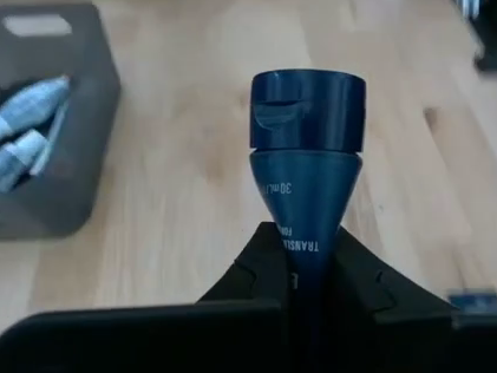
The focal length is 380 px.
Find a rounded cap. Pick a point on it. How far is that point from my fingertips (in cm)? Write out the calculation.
Where the fingertips would meet: pixel (300, 232), depth ≈ 11.0 cm
Rounded cap: pixel (307, 100), depth ≈ 8.3 cm
Forward = object depth - fingertip depth = 8.3 - 11.0 = -2.7 cm
Right of the fingertips ≈ -0.1 cm
Down from the fingertips ≈ -3.3 cm
Distance = √(forward² + right² + down²) = √((-2.7)² + (-0.1)² + (-3.3)²) = 4.3 cm
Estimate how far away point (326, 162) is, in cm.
8.3
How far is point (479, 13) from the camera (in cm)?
42.7
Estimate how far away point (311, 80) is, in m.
0.08
